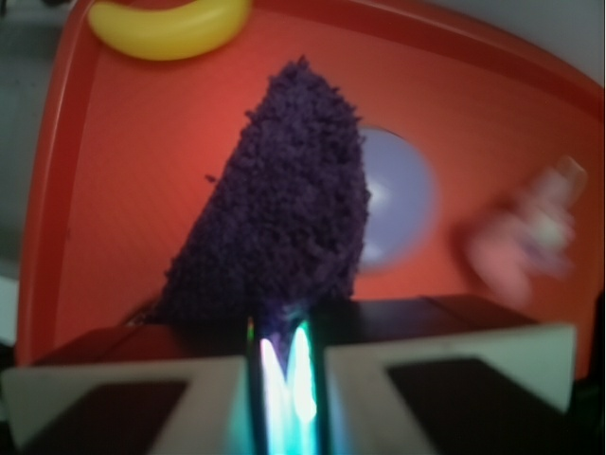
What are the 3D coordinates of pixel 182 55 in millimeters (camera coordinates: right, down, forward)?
(-55, -92, 157)

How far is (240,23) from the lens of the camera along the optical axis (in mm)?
159

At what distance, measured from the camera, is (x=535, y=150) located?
180 millimetres

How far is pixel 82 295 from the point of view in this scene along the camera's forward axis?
168mm

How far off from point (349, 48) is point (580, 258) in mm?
198

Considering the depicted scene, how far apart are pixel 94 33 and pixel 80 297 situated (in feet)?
0.47

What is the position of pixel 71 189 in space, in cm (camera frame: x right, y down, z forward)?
(-11.7, -2.3, 16.3)

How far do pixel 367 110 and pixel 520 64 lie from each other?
0.327ft

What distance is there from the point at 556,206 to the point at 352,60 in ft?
0.50

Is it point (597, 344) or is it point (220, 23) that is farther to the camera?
point (597, 344)

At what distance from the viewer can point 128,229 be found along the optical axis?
168mm

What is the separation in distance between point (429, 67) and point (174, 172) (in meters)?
0.15

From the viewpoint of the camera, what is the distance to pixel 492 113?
6.95 inches

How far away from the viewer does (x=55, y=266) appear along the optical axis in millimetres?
162

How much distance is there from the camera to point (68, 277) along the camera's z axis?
166 mm

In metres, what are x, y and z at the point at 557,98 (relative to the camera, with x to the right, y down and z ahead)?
(0.170, -0.085, 0.179)

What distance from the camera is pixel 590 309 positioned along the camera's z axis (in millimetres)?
189

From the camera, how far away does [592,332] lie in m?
0.19

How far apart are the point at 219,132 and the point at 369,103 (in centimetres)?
8.4
